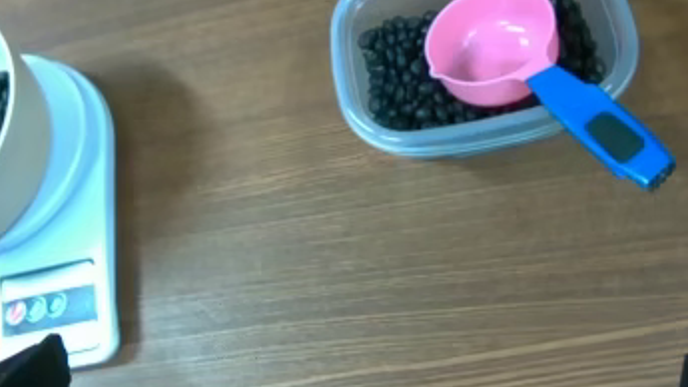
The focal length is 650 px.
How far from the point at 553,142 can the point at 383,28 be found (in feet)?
0.408

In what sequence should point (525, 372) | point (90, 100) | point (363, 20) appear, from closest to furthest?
point (525, 372) < point (363, 20) < point (90, 100)

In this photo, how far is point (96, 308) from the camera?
1.338 ft

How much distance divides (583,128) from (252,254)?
8.56 inches

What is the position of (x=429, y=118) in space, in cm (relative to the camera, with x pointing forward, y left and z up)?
(37.3, -5.0, 4.4)

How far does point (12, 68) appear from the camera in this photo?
1.219 ft

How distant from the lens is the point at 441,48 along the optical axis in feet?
1.220

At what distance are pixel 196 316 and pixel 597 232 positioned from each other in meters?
0.246

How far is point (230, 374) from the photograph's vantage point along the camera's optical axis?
39.6cm

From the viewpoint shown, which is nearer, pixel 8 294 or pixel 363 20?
pixel 363 20

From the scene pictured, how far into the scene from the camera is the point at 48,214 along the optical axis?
418 mm

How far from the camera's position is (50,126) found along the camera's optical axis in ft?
1.369

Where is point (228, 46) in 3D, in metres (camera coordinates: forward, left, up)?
(0.465, 0.083, 0.106)

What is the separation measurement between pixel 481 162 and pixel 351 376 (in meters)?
0.147

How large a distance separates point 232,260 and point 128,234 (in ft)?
0.255

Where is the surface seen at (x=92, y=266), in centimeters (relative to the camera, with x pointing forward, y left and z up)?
(41.4, 15.5, -4.4)

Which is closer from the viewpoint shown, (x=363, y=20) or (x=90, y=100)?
(x=363, y=20)

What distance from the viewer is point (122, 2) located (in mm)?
501

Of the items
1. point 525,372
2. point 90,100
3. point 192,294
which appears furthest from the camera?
point 90,100

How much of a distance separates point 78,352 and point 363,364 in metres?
0.173

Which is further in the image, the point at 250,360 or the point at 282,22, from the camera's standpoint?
the point at 282,22

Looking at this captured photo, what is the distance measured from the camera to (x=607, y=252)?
361 millimetres

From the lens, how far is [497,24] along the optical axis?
378 millimetres
